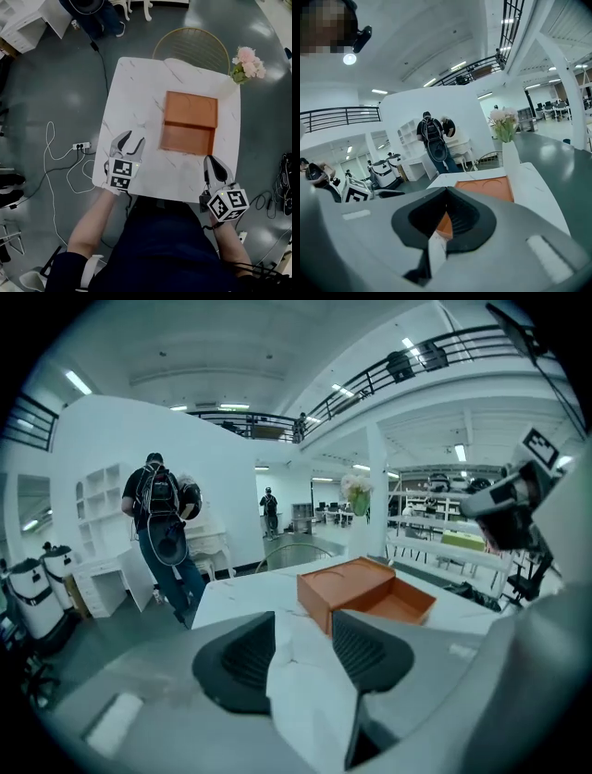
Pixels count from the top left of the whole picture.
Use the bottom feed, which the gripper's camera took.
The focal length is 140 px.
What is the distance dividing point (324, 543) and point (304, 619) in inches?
128.91

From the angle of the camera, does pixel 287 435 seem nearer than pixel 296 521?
Yes

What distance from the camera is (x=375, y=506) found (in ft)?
7.162

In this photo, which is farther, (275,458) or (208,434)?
(275,458)

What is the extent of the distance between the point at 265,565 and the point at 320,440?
3088 millimetres

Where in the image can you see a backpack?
(163, 532)

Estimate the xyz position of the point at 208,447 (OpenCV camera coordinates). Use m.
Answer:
(-1.297, -1.314, 1.537)

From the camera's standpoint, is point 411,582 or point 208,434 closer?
point 411,582

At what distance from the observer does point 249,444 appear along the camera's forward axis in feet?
6.025

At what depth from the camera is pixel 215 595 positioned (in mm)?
389

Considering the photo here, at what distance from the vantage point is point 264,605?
35.5 cm

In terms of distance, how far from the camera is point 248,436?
311.9cm

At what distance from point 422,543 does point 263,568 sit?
2.727m

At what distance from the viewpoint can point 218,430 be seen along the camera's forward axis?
154.4 cm

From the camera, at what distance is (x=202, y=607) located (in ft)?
1.091

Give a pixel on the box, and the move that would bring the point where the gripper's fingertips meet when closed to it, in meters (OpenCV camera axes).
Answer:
(356, 587), offset (0.122, 0.055, 0.194)

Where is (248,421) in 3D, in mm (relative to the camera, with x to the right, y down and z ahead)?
(-1451, -3330, 3023)

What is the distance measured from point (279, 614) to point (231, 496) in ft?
6.560

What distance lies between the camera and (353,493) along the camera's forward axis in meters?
0.441
